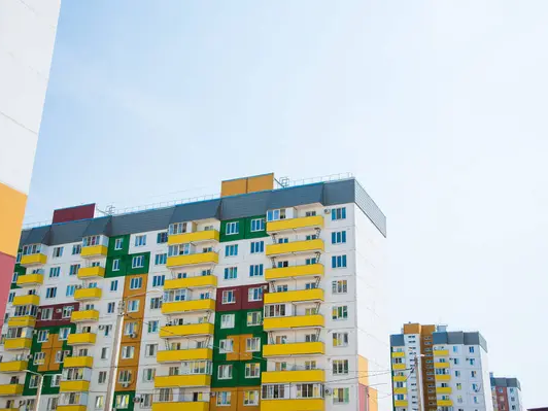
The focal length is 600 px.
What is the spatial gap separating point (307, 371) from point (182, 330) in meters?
18.9

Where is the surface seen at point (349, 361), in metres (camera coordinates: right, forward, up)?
(8.96, 70.79, -18.41)

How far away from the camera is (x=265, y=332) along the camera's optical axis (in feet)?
251

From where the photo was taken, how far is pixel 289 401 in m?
70.2

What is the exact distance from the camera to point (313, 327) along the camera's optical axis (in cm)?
7324

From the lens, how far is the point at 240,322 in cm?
7858

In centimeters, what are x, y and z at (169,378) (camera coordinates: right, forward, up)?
(-1355, 7799, -2245)

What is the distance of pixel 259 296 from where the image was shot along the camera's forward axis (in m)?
79.1

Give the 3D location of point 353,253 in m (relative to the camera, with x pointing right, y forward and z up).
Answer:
(10.08, 75.52, -6.12)

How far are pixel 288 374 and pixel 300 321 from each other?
6394 millimetres

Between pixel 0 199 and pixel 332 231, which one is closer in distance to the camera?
pixel 0 199

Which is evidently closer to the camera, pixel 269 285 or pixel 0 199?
pixel 0 199

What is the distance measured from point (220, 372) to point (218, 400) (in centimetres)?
339

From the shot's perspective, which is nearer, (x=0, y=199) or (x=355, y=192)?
(x=0, y=199)

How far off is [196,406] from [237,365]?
7065mm

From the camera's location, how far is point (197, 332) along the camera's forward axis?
78.9 m

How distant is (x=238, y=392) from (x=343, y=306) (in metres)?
17.0

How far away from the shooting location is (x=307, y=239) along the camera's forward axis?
260ft

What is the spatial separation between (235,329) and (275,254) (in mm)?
11002

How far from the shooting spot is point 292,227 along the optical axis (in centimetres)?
7866

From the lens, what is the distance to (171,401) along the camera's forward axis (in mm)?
77737
